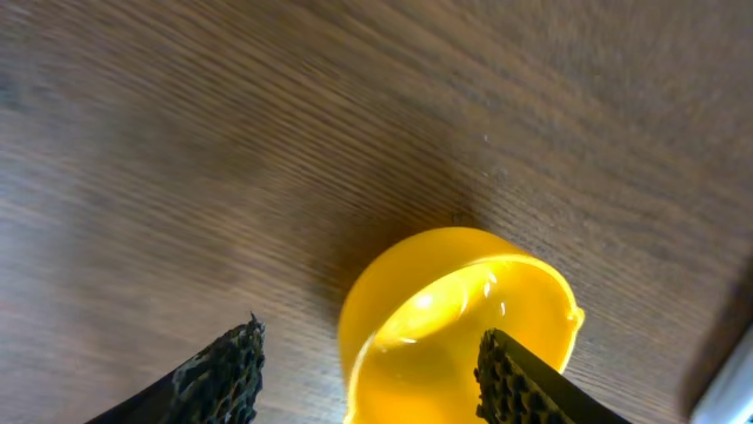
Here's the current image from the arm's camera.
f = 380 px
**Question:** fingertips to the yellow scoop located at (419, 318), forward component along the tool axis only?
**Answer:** about 0.025 m

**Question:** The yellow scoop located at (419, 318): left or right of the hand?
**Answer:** right

